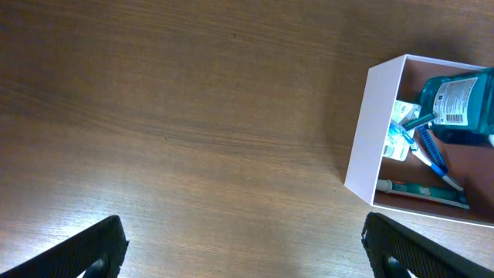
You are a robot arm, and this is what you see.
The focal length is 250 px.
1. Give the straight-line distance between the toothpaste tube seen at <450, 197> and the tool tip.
around 0.441 m
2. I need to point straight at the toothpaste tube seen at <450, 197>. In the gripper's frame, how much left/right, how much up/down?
0.320 m to the right; 0.182 m down
